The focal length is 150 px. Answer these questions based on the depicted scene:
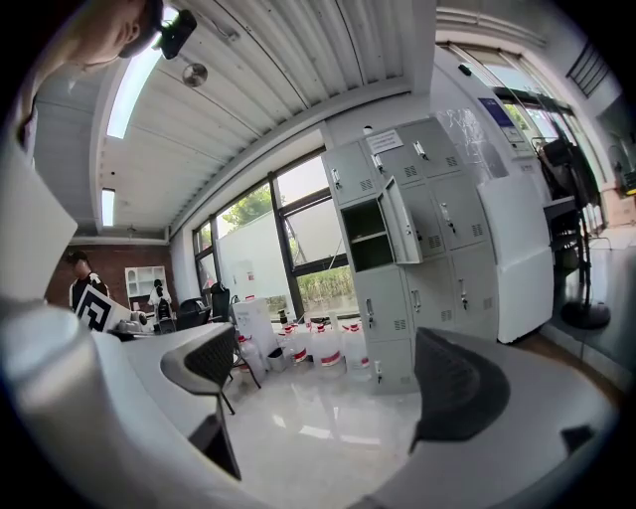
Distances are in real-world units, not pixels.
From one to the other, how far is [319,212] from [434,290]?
149.0 cm

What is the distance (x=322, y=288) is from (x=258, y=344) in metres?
0.977

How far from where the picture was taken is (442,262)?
71.1cm

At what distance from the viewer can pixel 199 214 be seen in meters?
2.435

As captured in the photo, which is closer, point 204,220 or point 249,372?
point 249,372

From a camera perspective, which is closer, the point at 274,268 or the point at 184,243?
the point at 274,268

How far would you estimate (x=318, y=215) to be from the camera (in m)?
1.840

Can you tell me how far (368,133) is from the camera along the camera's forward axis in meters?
0.855

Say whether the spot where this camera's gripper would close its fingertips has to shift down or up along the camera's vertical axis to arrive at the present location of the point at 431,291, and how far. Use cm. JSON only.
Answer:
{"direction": "down", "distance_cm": 16.1}

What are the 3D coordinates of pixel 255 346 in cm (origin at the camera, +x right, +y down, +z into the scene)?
(-69.2, 98.0, 137.9)

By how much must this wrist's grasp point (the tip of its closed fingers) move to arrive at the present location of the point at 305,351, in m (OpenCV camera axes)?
(-0.154, 0.962, 1.300)

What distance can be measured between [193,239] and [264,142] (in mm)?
2880

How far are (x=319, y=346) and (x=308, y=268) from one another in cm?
90.5

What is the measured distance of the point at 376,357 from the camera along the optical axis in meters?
0.850

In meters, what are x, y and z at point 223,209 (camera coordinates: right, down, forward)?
(-1.871, -0.864, 2.511)

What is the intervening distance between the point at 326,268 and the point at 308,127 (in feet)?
5.669

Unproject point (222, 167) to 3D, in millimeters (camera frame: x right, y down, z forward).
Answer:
(-1564, -1376, 1928)

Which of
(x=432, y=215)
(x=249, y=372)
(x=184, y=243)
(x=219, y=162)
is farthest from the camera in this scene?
(x=184, y=243)

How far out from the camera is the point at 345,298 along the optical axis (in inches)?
67.99

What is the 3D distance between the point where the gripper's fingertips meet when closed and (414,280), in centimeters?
86.6

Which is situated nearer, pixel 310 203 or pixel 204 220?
pixel 310 203

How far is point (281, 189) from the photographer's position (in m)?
2.044

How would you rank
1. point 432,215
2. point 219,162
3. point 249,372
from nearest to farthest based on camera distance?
point 432,215, point 249,372, point 219,162

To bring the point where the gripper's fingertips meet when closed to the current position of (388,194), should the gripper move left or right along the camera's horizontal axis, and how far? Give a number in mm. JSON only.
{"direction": "right", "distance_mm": 356}

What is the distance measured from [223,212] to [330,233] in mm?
2190

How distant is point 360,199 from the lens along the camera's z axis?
35.15 inches

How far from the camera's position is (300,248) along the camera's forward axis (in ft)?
6.388
